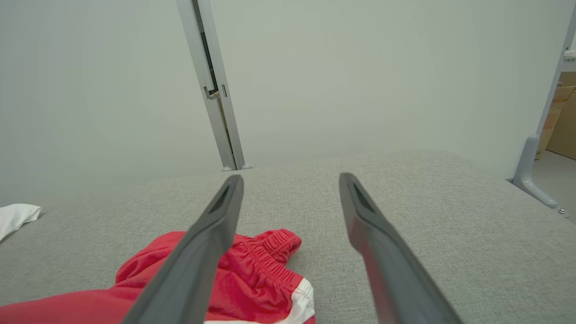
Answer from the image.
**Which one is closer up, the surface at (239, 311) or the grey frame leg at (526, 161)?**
Going with the surface at (239, 311).

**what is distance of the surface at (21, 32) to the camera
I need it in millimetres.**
Somewhere near 610 millimetres.

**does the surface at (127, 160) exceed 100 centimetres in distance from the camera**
no

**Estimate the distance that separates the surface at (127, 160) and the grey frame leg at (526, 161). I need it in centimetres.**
I'd say 130.9 centimetres.

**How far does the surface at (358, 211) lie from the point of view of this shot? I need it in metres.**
Approximately 0.085 metres.

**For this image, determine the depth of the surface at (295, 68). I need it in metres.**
Roughly 0.672 metres from the viewpoint.

